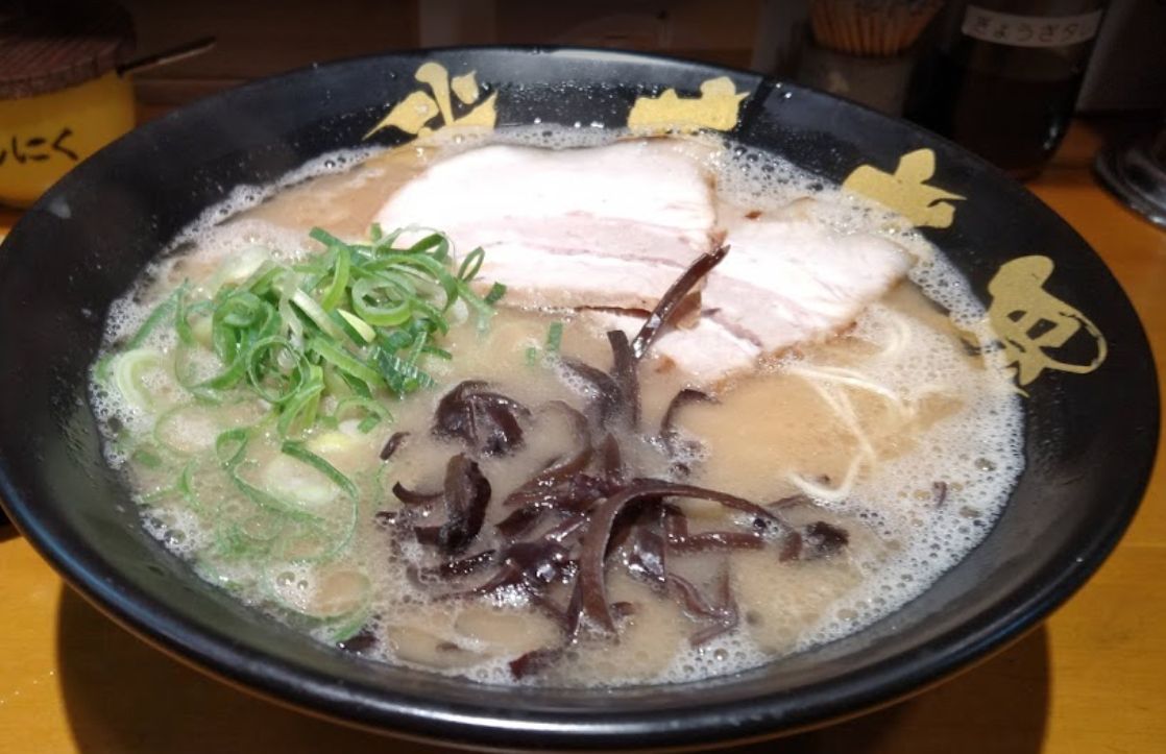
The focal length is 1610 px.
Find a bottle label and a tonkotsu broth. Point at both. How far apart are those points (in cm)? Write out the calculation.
Bottle label: at (1029, 28), depth ≈ 40.5 cm
Tonkotsu broth: at (750, 445), depth ≈ 30.5 cm
Difference across the image ≈ 12.9 cm
Depth difference = 40.5 - 30.5 = 10.0 cm
Straight-line distance = √(difference across the image² + depth difference²) = √(12.9² + 10.0²) = 16.3 cm
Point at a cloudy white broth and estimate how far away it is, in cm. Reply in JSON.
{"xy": [560, 405], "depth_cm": 30.9}
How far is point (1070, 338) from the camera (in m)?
0.31
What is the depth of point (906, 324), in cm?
33.9
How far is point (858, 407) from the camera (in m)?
0.32
